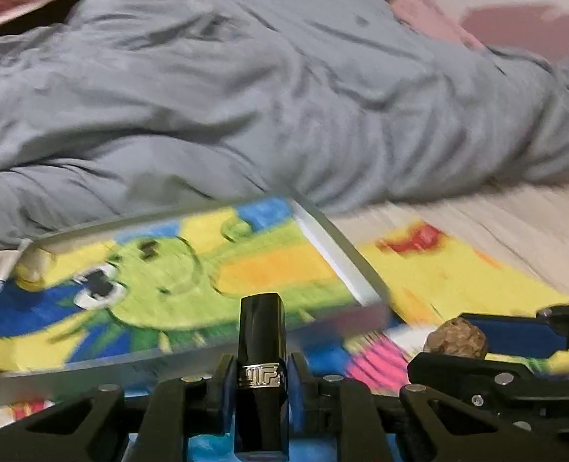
Of point (67,427) and point (565,167), the camera is farther from point (565,167).
In this image, the depth of point (298,196) is roughly 18.4 inches.
Measured in 3D, the distance from point (67,427) to point (298,196) is 16.3 inches.
Point (430,189) sits 19.0 inches from the camera.
Point (199,138) has a depth from the camera of 19.0 inches.
From where the picture was taken, point (307,191) is about 18.9 inches away.
The 3D distance between point (484,262) and point (565,167) comes to 14.0 inches.
